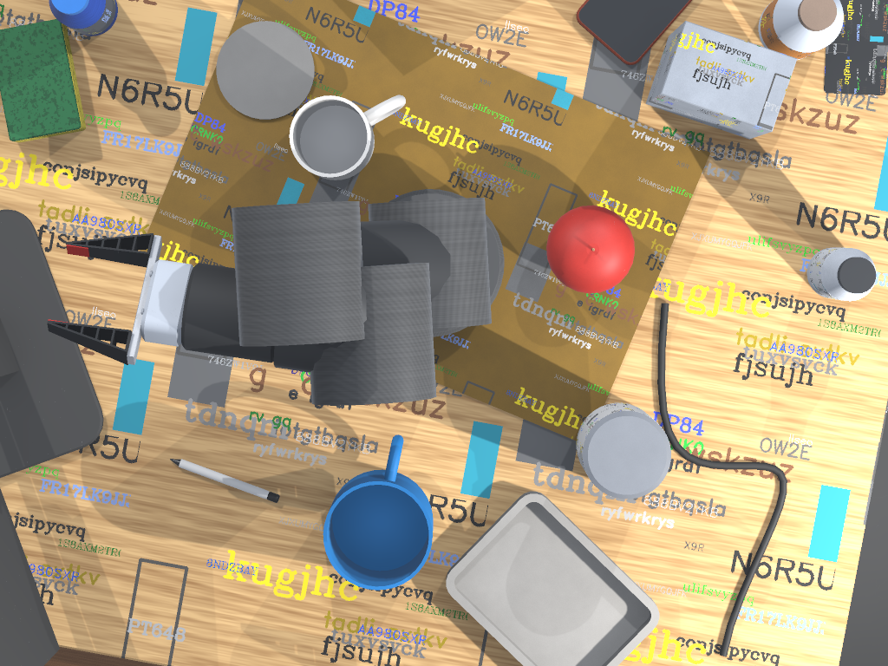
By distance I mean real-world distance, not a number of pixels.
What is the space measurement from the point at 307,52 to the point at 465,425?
0.353 m

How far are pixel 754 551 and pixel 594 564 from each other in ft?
0.465

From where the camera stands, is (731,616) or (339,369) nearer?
(339,369)

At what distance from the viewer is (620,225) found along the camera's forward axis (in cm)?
214.0

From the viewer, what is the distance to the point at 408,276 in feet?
6.312

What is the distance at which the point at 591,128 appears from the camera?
7.190 ft

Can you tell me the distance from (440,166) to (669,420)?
29.9cm

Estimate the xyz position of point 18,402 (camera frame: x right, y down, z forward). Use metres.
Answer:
(-0.371, 0.061, 2.193)

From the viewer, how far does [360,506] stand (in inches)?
86.70

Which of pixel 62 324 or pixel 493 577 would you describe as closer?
pixel 62 324

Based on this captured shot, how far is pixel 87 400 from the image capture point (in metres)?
2.193

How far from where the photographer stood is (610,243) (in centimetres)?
212.8

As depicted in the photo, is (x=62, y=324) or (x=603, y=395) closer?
(x=62, y=324)

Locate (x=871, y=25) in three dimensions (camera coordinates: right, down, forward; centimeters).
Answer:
(37.3, -26.8, 218.9)

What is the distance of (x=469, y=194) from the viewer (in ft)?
7.198

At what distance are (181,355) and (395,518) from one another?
0.235 m

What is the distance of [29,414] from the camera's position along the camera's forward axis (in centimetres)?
219.4

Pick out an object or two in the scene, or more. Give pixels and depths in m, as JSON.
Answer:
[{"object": "can", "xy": [623, 451], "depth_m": 2.092}, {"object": "mug", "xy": [379, 527], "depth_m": 2.203}]
